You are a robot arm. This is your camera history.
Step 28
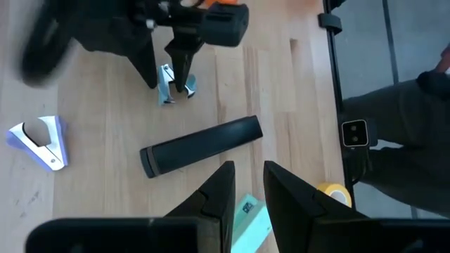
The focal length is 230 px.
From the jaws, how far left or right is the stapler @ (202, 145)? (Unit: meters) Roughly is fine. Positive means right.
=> -0.04
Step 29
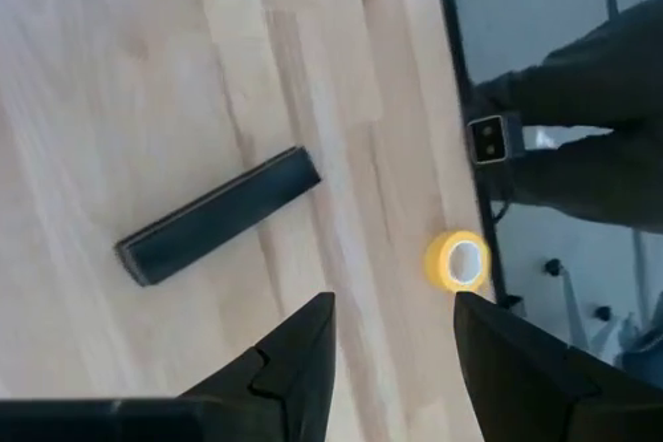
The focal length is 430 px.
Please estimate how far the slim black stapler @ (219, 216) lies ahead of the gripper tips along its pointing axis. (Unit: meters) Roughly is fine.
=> 0.17
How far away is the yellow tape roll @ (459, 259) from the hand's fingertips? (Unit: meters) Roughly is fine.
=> 0.32
